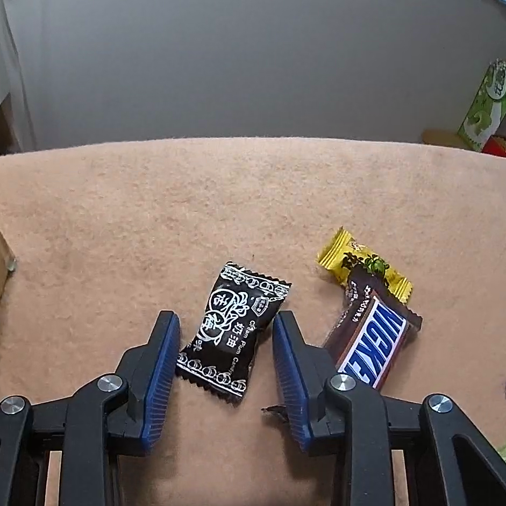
[request] Dragging a cursor across the photo from the left edge to the right edge, which would it pass first, the black plum candy at (233, 333) or the yellow candy at (362, 263)?
[reply] The black plum candy.
[request] To slide the yellow candy at (362, 263) until it touches the black plum candy at (233, 333), which way, left or right, must the yellow candy at (362, 263) be pushed as seen in the image?
[reply] Left.
[request] Which direction, left or right, would you tug the green carton at (494, 102) to get it nearer the middle of the image?
[reply] Left.
